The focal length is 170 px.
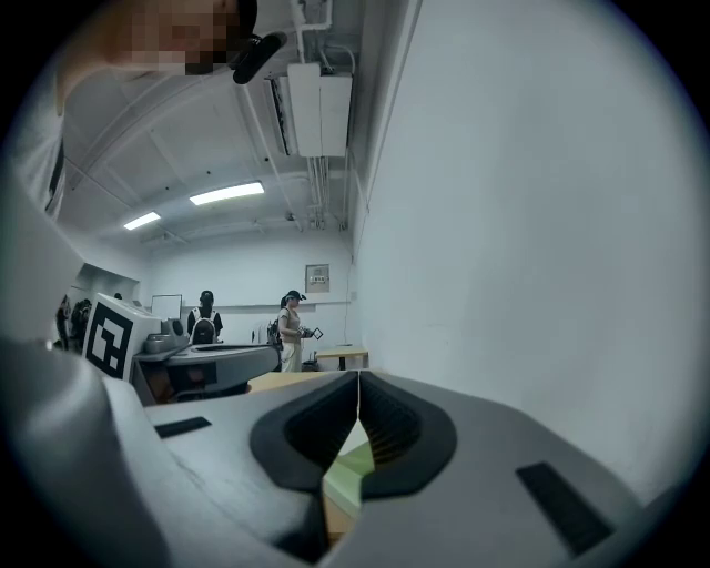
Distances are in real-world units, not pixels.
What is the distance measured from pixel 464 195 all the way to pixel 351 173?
239.6 cm

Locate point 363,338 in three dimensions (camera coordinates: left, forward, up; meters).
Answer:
(-0.099, 2.431, -0.782)

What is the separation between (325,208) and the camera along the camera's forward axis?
297.3 cm

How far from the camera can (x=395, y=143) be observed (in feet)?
2.358

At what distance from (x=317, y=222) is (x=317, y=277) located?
3.796 ft

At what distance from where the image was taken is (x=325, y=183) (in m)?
2.403

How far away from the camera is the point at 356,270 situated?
312.5cm

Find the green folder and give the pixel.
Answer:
[352,472]

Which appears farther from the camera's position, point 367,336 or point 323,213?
point 323,213

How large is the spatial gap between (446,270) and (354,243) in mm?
2861

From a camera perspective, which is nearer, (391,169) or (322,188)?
(391,169)

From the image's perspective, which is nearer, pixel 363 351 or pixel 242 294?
pixel 363 351

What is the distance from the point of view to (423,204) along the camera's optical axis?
1.762 ft

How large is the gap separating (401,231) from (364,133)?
183.1cm

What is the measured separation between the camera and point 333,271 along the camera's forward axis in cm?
338.9

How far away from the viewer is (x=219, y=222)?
2919 millimetres

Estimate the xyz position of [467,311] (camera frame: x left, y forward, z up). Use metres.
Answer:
(-0.255, 0.344, -0.057)

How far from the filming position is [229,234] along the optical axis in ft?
10.762
